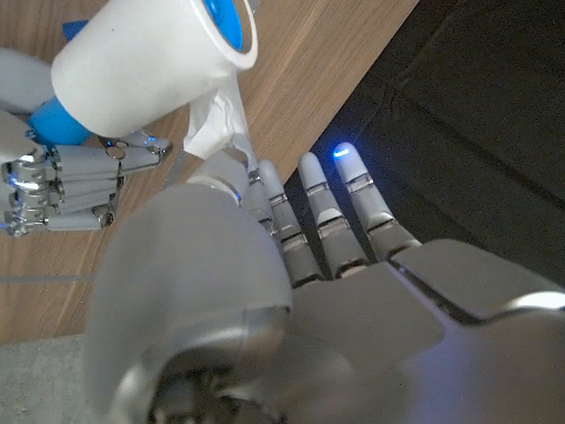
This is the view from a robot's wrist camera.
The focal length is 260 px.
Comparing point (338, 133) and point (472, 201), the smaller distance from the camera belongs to point (472, 201).
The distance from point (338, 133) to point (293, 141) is 0.091 m.
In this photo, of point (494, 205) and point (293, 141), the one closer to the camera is point (494, 205).
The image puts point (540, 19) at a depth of 0.344 m.
